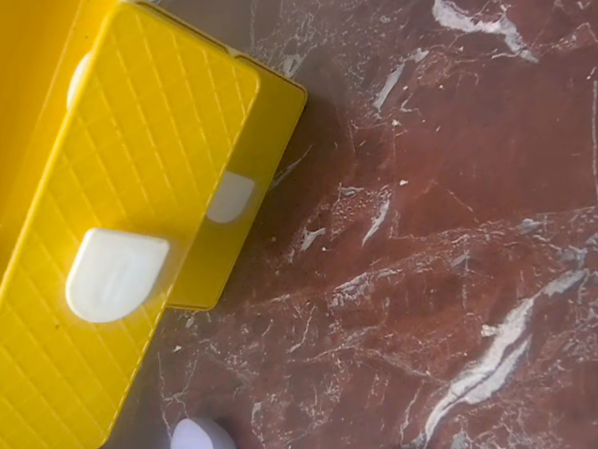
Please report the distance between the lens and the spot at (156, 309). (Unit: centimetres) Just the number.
24.6
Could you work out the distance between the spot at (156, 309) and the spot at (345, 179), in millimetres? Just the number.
176
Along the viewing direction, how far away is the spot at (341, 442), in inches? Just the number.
13.4
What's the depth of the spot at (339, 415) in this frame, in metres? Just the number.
0.344
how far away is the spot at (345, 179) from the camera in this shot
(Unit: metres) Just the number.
0.378
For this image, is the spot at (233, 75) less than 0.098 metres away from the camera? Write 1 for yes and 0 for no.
0
